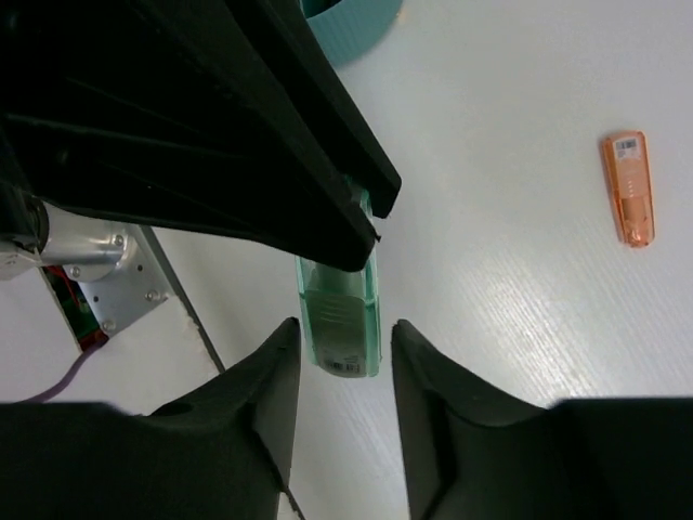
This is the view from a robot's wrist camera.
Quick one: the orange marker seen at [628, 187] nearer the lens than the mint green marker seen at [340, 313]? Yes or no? No.
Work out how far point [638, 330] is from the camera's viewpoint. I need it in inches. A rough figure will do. Around 12 inches.
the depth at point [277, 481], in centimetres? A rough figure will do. Around 10 centimetres.
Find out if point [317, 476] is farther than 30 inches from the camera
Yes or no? No.
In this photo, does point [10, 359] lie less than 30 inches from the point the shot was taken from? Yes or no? Yes.
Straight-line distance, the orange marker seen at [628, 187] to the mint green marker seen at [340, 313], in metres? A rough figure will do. Around 0.27 metres.
